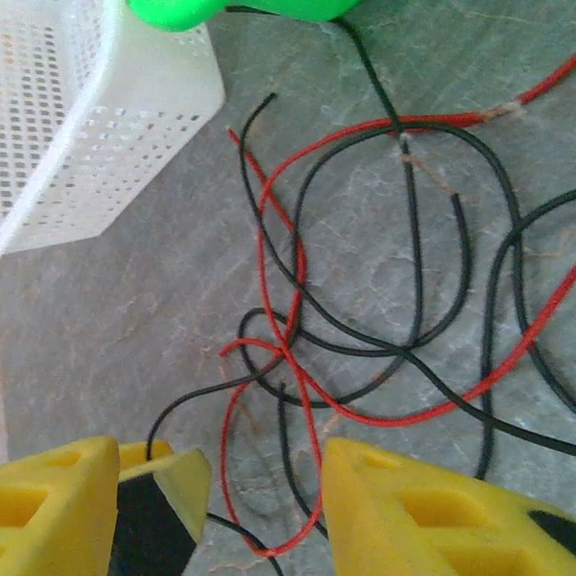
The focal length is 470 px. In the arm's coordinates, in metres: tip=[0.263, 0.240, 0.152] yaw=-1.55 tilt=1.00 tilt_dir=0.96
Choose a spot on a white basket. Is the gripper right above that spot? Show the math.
White basket: pixel (81, 99)
Going straight down, the gripper lands at: (499, 391)
Error right in the picture ≈ -0.136 m
Error up in the picture ≈ 0.132 m
Picture right, in the arm's axes = (cos(yaw), sin(yaw)) = (cos(-1.55), sin(-1.55)) = (0.021, -1.000)
Picture up, in the arm's axes = (-sin(yaw), cos(yaw)) = (1.000, 0.021)
Move = error right × picture right + error up × picture up = -0.136 × (0.021, -1.000) + 0.132 × (1.000, 0.021) = (0.129, 0.139) m
Goal = tip + move = (0.263, 0.240) + (0.129, 0.139) = (0.392, 0.379) m
Length of the move = √(0.129² + 0.139²) = 0.190 m
Lined up (within 0.02 m)? 0.190 ≥ 0.02, so no
